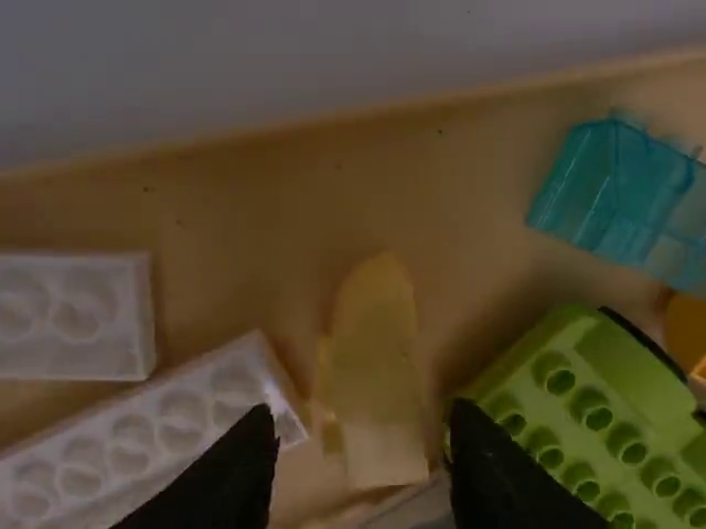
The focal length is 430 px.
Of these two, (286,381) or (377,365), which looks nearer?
(377,365)

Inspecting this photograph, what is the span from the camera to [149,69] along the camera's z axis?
10.4 cm

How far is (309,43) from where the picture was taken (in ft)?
0.344

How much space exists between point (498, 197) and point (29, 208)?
0.120 meters

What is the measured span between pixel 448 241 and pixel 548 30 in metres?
0.059

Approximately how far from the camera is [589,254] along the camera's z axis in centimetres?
12.0

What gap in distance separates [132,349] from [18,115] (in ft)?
0.208

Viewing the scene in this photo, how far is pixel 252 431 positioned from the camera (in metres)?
0.077

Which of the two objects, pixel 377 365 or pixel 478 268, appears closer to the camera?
pixel 377 365

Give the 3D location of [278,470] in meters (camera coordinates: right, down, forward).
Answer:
(-0.026, 0.062, 0.132)

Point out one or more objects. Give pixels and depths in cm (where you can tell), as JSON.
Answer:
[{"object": "clear teal block", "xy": [624, 200]}, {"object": "green block", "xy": [595, 430], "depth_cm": 10.7}]

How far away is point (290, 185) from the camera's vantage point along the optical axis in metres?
0.111

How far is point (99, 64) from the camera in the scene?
0.103 m

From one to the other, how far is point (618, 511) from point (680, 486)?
17 mm

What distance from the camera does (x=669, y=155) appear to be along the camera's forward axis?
10.2 cm

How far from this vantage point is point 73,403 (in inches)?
4.70

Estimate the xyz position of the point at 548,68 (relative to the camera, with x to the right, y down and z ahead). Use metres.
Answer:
(0.047, -0.050, 0.107)
